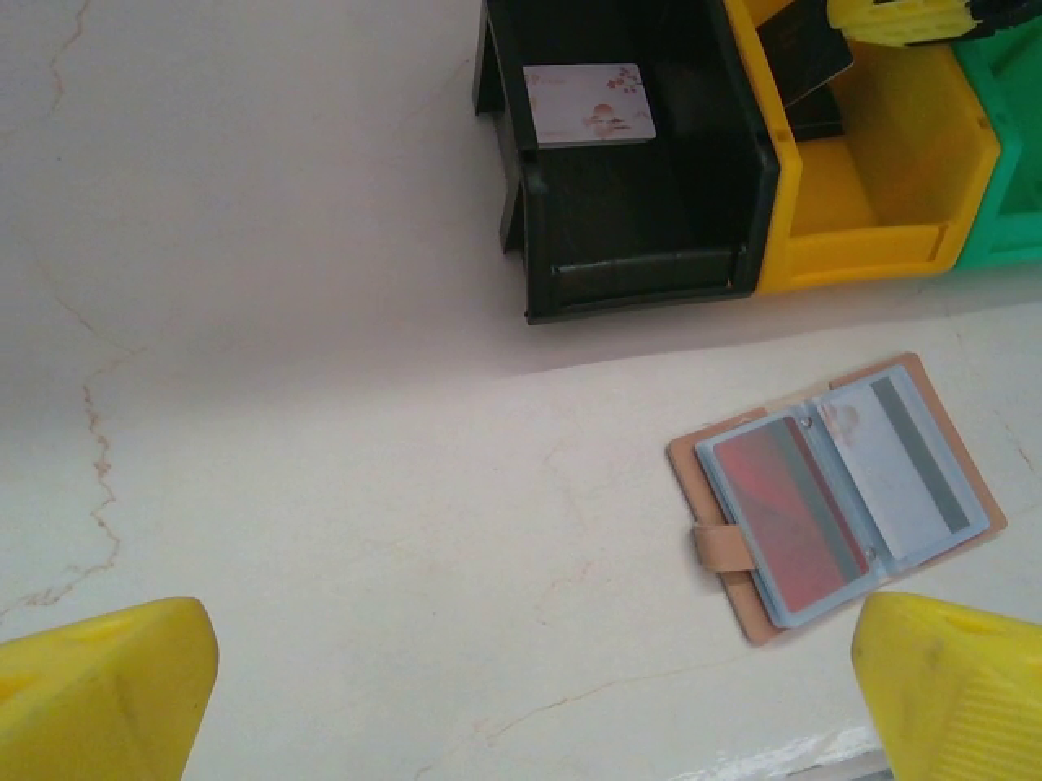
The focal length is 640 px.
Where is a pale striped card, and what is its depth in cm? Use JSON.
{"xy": [904, 472], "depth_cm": 32.9}
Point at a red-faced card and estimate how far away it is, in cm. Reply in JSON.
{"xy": [793, 518], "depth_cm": 31.1}
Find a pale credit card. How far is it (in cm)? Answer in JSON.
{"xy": [588, 103], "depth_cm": 37.1}
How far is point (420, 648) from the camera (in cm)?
28.5
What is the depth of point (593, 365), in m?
0.334
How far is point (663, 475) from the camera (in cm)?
32.2
